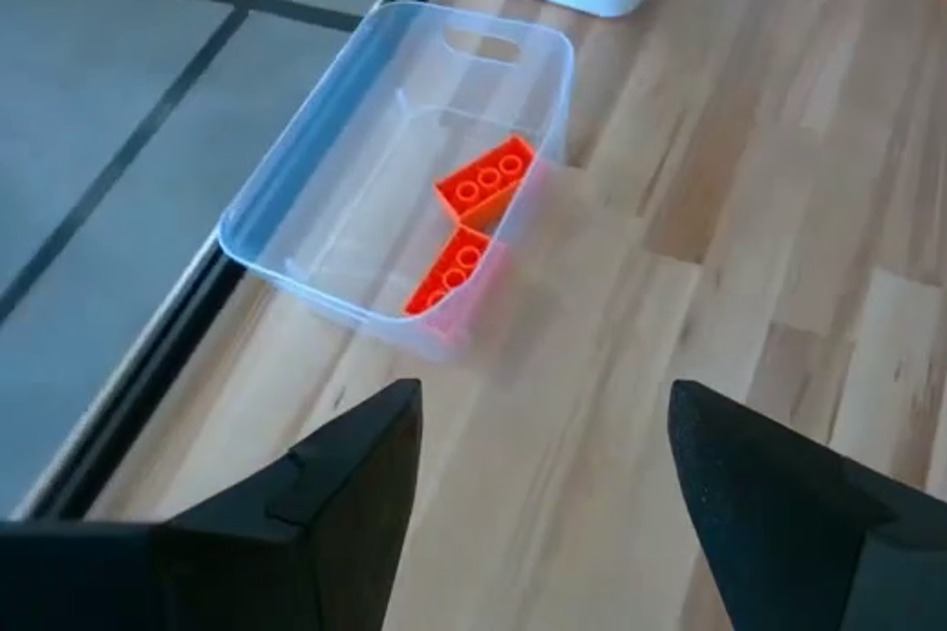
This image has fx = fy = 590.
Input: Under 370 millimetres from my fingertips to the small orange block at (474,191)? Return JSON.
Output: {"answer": true}
